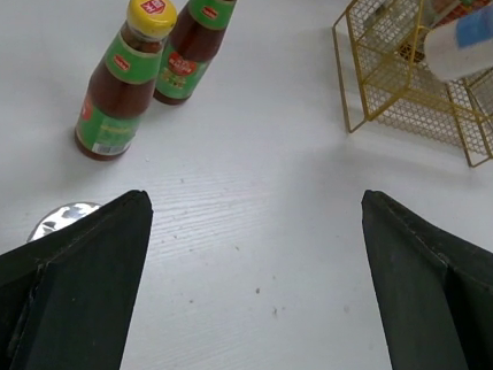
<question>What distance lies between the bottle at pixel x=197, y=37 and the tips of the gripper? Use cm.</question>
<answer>30.9 centimetres</answer>
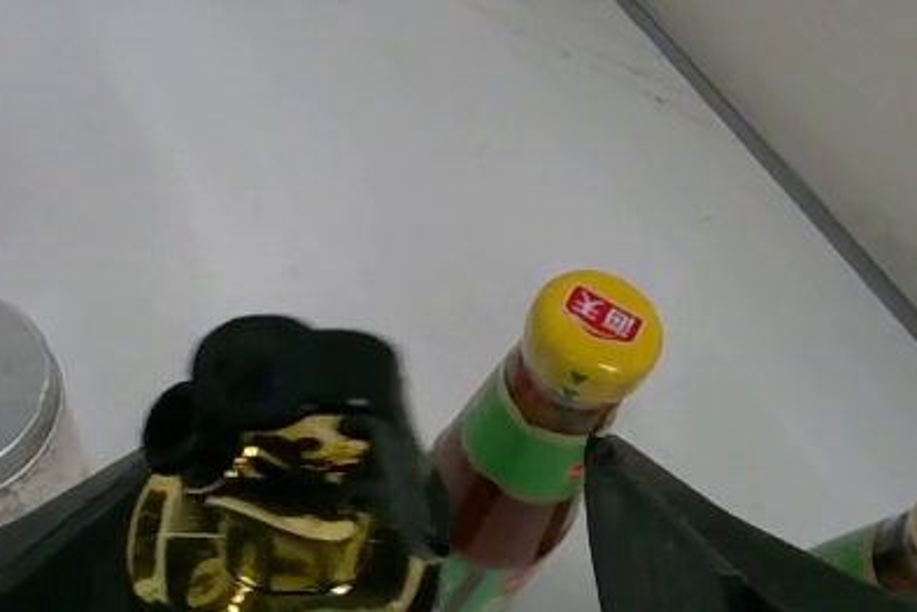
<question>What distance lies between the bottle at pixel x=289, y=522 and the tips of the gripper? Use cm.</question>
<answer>4.6 centimetres</answer>
